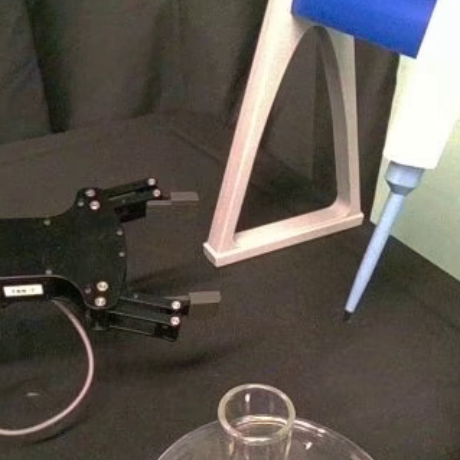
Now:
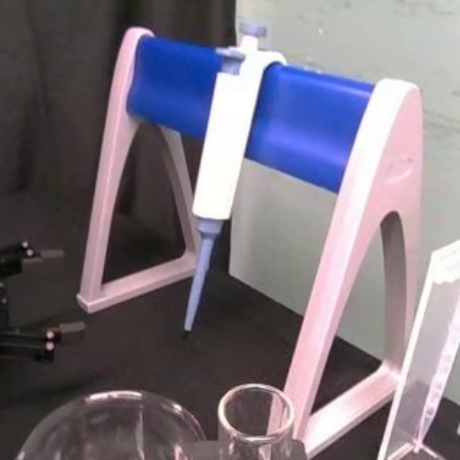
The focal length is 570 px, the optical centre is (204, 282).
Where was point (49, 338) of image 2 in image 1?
[175, 309]
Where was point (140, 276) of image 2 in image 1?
[280, 226]
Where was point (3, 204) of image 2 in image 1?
[126, 127]
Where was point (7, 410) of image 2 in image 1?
[117, 382]
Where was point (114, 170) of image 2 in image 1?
[266, 92]
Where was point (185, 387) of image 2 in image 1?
[334, 376]
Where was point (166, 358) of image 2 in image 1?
[309, 335]
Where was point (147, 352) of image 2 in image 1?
[286, 325]
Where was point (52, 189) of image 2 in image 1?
[180, 113]
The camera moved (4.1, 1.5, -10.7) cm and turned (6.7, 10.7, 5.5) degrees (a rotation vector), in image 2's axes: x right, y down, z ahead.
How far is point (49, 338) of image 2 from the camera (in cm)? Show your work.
Same point in image 1: (175, 309)
Lens distortion: small
With the camera's turn undone = (175, 309) rotated by (-6.7, -10.7, -5.5) degrees = (71, 386)
Disparity in y = 386 - 338 = 48 px
Pixels from centre = 386 - 282 = 104 px
Depth = (focal length · move down - pixels from centre · move ahead) / disparity = (570 · 1.5 - 104 · (-10.7)) / 48 = (855 - (-1112.8)) / 48 = 1967.8 / 48 = 41.0 cm
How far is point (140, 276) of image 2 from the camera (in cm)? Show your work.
Same point in image 1: (280, 226)
Lens distortion: small
With the camera's turn undone = (280, 226) rotated by (-6.7, -10.7, -5.5) degrees = (171, 291)
Disparity in x = 171 - 140 = 31 px
Pixels from centre = 171 - 204 = -33 px
Depth = (focal length · move right - pixels from centre · move ahead) / disparity = (570 · 4.1 - (-33) · (-10.7)) / 31 = (2337 - 353.1) / 31 = 1983.9 / 31 = 64.0 cm
